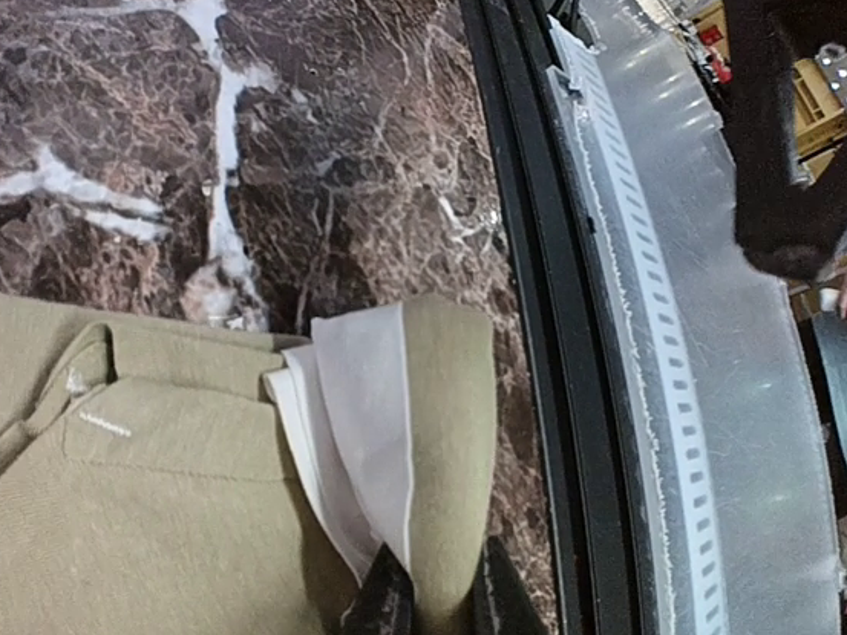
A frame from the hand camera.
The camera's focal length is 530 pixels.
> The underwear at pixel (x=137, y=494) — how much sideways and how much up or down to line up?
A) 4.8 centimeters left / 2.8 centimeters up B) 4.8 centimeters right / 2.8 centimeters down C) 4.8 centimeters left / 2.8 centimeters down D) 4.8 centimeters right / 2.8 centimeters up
A)
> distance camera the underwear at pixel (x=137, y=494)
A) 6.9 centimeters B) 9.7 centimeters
A)
